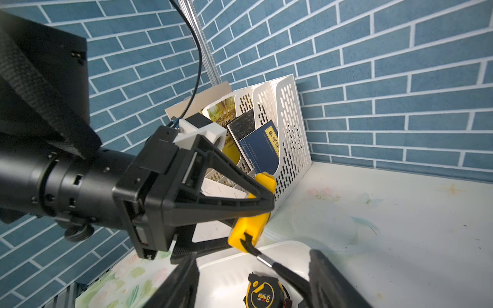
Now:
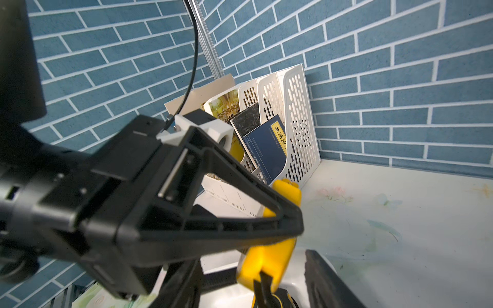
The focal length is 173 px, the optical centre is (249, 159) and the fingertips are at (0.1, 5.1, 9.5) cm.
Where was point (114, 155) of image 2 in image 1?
[150, 156]
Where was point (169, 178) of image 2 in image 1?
[187, 172]
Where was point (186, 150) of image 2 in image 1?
[196, 153]
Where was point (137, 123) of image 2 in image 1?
[160, 133]
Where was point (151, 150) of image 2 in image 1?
[173, 153]
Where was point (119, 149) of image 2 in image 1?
[152, 152]
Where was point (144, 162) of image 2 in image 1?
[170, 161]
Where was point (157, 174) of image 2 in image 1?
[180, 170]
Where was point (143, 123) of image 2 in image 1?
[164, 132]
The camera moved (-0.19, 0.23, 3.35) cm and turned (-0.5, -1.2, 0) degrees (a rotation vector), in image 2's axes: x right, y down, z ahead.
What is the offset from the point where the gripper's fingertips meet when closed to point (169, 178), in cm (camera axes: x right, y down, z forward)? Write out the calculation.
Match in image 1: (187, 172)
Lens distortion: small
With the camera's turn undone = (187, 172) rotated by (0.5, 1.2, 0) degrees = (191, 170)
Parallax in x = 191 - 169 = 22 px
Pixels from centre = 191 - 249 = -58 px
Depth = (focal length · move right - pixels from centre · move ahead) / parallax = (173 · (-0.19) - (-58) · 3.35) / 22 = (-32.87 - (-194.3)) / 22 = 161.43 / 22 = 7.3 cm
Right of the camera = (x - centre x) · depth / focal length = (169 - 249) · 7.3 / 173 = -3.4 cm
Down from the camera = (y - centre y) · depth / focal length = (178 - 159) · 7.3 / 173 = 0.8 cm
From the fingertips = (right, down, depth) - fingertips = (-3.4, 0.8, 7.3) - (0.1, 5.1, 9.5) = (-3.5, -4.3, -2.2) cm
Is that point where the fingertips would close? no
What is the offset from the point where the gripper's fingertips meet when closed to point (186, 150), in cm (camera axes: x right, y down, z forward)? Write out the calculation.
Match in image 1: (196, 153)
Lens distortion: small
With the camera's turn undone = (196, 153) rotated by (0.5, 1.2, 0) degrees = (200, 152)
Parallax in x = 200 - 186 = 14 px
Pixels from centre = 200 - 249 = -49 px
Depth = (focal length · move right - pixels from centre · move ahead) / parallax = (173 · (-0.19) - (-49) · 3.35) / 14 = (-32.87 - (-164.15)) / 14 = 131.28 / 14 = 9.4 cm
Right of the camera = (x - centre x) · depth / focal length = (186 - 249) · 9.4 / 173 = -3.4 cm
Down from the camera = (y - centre y) · depth / focal length = (150 - 159) · 9.4 / 173 = -0.5 cm
From the fingertips = (right, down, depth) - fingertips = (-3.4, -0.5, 9.4) - (0.1, 5.1, 9.5) = (-3.5, -5.6, -0.1) cm
Is that point where the fingertips would close? no
